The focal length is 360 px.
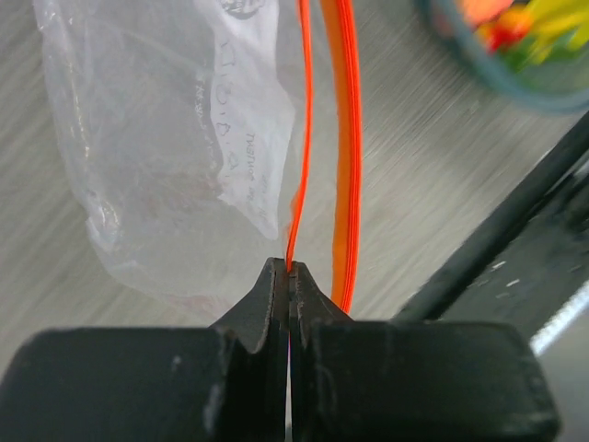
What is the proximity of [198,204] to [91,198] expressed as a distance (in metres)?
0.096

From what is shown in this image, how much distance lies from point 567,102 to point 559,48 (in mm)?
54

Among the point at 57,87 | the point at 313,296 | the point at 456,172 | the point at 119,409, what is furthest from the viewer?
the point at 456,172

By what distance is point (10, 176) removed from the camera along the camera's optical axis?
1.035 feet

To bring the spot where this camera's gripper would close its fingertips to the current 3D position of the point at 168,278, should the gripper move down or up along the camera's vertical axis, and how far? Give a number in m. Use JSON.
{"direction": "down", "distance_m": 0.035}

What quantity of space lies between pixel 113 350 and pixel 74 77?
0.358 m

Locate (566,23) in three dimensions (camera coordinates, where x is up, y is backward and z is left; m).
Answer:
(0.170, -0.305, -0.231)

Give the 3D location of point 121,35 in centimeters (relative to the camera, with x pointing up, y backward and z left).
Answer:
(16.4, -31.2, 15.2)

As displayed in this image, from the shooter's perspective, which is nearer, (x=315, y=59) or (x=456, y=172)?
(x=315, y=59)

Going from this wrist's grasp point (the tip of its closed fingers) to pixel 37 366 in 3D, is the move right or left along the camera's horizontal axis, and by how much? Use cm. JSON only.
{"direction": "left", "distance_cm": 2.0}

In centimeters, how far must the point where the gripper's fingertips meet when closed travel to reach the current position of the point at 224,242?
20.8

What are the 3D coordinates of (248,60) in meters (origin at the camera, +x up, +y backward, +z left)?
(0.145, -0.321, 0.042)

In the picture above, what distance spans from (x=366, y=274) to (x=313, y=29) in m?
0.240

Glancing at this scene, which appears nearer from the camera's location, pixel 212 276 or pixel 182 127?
pixel 182 127

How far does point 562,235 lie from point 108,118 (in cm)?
48.3

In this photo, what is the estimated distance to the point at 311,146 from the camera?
1.135ft

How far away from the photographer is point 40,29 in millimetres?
302

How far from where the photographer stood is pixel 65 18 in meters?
0.303

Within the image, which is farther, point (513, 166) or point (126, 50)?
point (513, 166)

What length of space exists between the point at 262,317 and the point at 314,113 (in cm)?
28.5

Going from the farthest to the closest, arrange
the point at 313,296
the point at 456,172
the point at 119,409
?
the point at 456,172 → the point at 313,296 → the point at 119,409

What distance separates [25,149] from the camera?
314mm

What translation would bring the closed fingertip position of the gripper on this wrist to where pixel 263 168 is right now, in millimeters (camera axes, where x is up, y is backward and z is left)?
(68, -187, 26)

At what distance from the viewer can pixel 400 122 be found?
1.166ft

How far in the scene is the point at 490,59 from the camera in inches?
10.92

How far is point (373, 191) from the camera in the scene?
362 millimetres

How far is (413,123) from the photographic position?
357 mm
